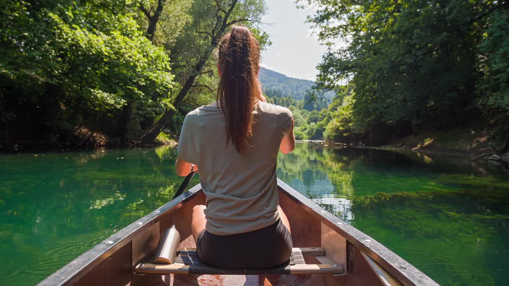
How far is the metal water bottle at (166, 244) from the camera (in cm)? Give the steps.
Edge pixels: (174, 225), (161, 264)
Physical span ≈ 22.5 cm
Apparent span = √((174 - 161)² + (264 - 225)²) = 41 px
Focal length ≈ 320 px
Distance from the camera = focal length · physical span / apparent span = 320 · 22.5 / 41 = 175.6 cm
